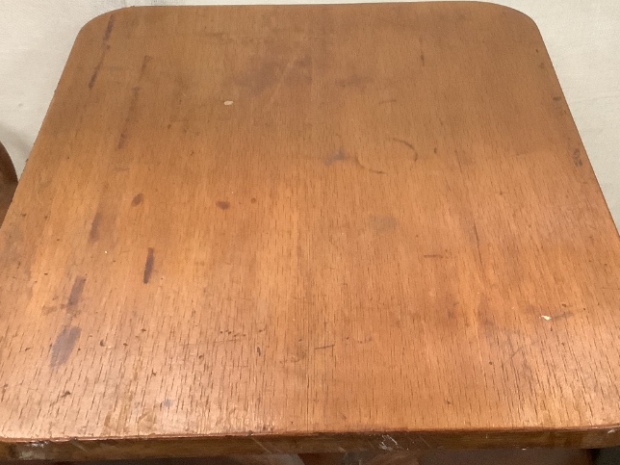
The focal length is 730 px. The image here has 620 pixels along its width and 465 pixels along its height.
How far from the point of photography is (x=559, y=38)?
43.7 inches

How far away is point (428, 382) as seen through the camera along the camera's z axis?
0.51m

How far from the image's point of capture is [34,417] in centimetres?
50

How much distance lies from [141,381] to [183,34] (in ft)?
1.69

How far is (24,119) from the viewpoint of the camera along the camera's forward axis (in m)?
1.21

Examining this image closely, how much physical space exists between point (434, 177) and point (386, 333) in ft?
0.66

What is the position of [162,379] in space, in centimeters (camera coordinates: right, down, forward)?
(-11, 11, 52)

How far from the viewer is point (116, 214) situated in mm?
653

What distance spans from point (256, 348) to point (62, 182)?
28 cm

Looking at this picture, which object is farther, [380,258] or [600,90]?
[600,90]

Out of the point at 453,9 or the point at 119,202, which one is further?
the point at 453,9

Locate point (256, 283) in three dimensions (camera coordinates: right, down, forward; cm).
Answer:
(-4, 4, 59)

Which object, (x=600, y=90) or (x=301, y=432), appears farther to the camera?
(x=600, y=90)

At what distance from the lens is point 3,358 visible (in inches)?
21.1

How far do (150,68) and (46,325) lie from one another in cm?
38

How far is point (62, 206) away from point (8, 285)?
10cm

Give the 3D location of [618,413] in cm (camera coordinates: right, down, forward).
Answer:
(21, 12, 49)

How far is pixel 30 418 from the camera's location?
50 cm

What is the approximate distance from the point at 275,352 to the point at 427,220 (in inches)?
7.7

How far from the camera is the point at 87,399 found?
20.0 inches

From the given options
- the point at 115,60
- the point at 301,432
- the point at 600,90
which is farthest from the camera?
the point at 600,90

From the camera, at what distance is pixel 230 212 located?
0.66m

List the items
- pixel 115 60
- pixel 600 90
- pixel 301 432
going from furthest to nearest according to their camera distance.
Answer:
pixel 600 90
pixel 115 60
pixel 301 432
